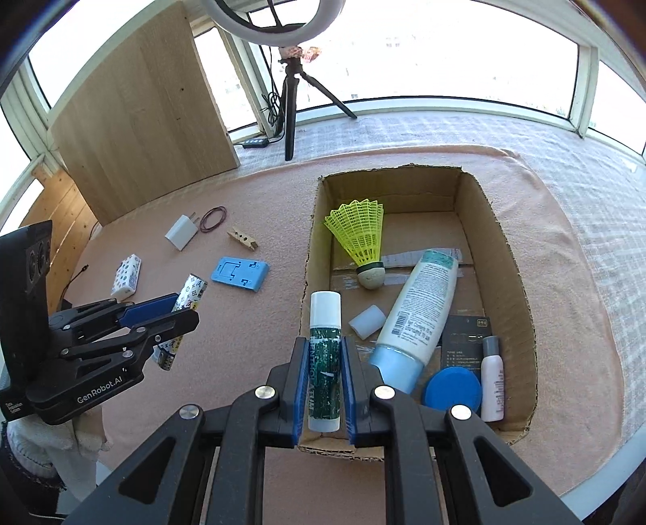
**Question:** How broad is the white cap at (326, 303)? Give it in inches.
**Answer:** About 0.6 in, judging by the image.

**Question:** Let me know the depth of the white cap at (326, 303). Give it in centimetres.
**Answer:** Close to 12.4 cm.

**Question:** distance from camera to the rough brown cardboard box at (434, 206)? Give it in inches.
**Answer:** Around 10.7 in.

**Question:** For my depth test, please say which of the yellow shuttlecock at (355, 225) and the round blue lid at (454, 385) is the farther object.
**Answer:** My answer is the yellow shuttlecock.

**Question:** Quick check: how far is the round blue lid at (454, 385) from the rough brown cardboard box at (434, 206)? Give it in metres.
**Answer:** About 0.204 m apart.

